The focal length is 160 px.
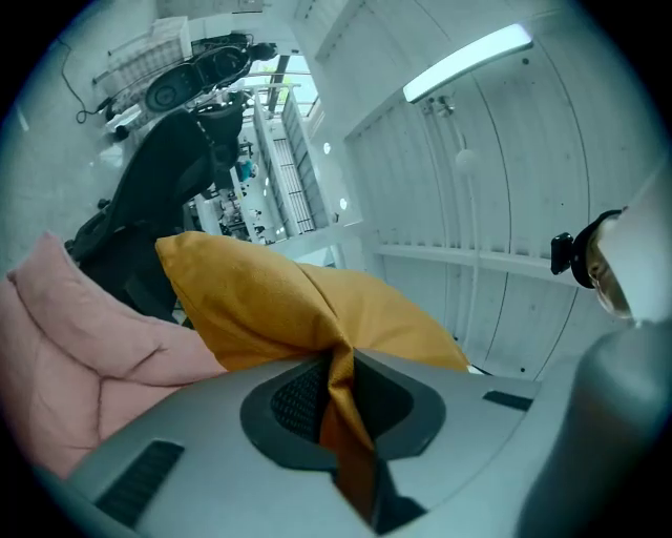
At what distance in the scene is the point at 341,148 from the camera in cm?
227.7

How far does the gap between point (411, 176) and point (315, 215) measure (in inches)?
54.12

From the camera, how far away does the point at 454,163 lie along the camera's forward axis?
122.6 cm

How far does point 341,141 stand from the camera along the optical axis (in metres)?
2.203

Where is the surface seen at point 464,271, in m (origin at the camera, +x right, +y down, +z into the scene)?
(1.533, 0.000, 1.608)

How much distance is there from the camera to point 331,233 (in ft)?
7.539

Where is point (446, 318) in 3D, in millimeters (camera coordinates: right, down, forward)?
(1634, 703, 2038)

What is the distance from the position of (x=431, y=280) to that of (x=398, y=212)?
1090 millimetres

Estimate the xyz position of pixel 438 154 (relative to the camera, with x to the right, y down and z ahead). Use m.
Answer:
(1.103, -1.267, 1.323)

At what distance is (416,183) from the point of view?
68.18 inches

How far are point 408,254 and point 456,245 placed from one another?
0.634 meters

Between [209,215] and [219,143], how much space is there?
1191mm

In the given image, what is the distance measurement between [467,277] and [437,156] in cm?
144.2

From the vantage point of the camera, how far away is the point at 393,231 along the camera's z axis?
7.960ft

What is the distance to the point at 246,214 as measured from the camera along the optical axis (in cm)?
144.6

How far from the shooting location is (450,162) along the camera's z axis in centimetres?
125.0

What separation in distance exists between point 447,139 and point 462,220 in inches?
34.39

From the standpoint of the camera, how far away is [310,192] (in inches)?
78.19
